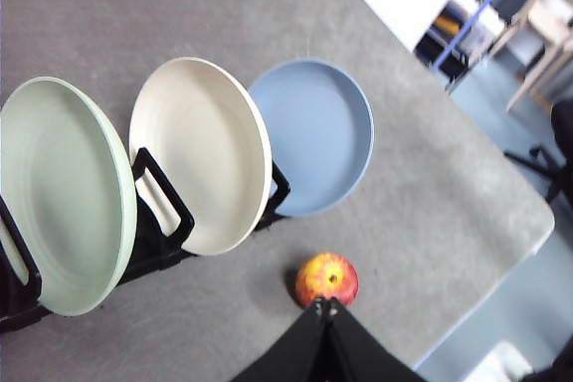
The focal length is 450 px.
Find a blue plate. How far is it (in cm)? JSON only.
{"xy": [318, 131], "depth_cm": 56.1}
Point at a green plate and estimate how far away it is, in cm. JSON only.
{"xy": [60, 191], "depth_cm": 40.4}
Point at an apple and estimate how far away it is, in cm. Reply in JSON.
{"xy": [327, 279], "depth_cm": 51.1}
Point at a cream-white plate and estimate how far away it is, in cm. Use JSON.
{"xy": [204, 151], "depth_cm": 46.3}
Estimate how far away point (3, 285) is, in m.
0.392
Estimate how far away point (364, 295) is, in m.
0.603
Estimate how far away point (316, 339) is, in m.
0.105
